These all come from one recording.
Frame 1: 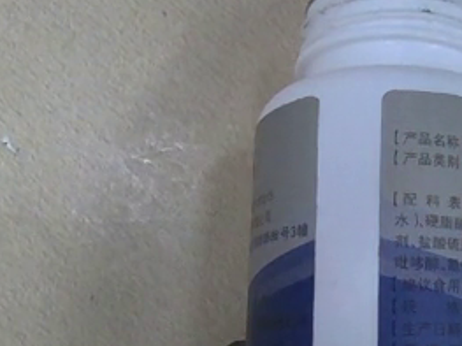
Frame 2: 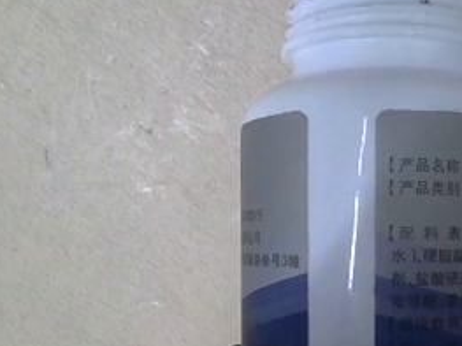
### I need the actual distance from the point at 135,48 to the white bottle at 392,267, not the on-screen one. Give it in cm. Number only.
10.4

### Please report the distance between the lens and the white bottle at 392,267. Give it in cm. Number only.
10.8

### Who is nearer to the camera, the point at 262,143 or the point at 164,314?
point at 262,143

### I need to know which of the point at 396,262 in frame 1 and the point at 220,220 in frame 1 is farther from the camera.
point at 220,220 in frame 1

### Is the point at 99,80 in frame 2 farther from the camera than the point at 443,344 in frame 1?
yes

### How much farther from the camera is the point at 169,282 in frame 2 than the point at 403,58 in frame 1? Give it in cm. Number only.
8.7

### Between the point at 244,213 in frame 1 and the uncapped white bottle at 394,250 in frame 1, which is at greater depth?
point at 244,213 in frame 1

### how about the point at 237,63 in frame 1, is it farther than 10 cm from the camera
yes

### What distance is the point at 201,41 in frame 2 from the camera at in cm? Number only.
18.5

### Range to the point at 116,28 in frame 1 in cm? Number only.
17.3

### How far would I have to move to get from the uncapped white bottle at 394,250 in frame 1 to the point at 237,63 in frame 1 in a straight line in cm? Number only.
8.0

